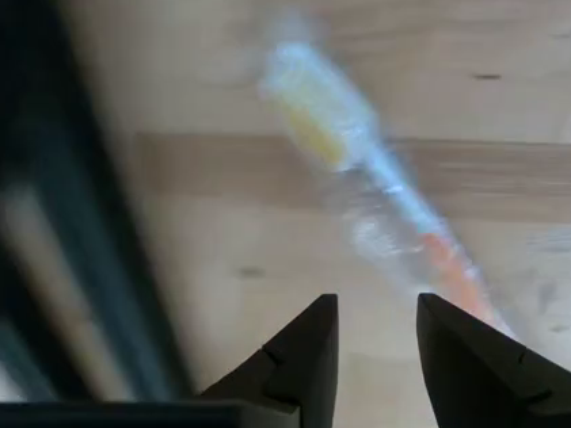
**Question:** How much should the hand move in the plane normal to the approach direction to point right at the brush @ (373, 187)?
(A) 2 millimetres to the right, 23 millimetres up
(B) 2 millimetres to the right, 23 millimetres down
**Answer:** A

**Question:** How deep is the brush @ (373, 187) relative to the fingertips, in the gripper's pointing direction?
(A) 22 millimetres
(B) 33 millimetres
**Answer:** B

